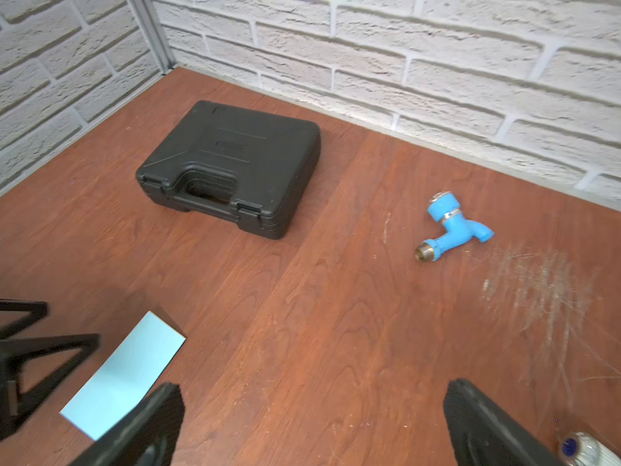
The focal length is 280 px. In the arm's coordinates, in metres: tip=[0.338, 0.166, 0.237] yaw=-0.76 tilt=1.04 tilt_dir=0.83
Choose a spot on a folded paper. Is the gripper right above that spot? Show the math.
Folded paper: pixel (123, 377)
Where the gripper would land: (326, 422)
Error right in the image ≈ -0.237 m
Error up in the image ≈ 0.040 m
Image right, in the arm's axes = (cos(yaw), sin(yaw)) = (cos(-0.76), sin(-0.76)) = (0.725, -0.689)
Image up, in the arm's axes = (-sin(yaw), cos(yaw)) = (0.689, 0.725)
Move = error right × image right + error up × image up = -0.237 × (0.725, -0.689) + 0.040 × (0.689, 0.725) = (-0.144, 0.192) m
New position = tip + move = (0.338, 0.166) + (-0.144, 0.192) = (0.194, 0.358) m
Length of the move = √((-0.144)² + 0.192²) = 0.240 m
Lined up (within 0.02 m)? 0.240 ≥ 0.02, so no
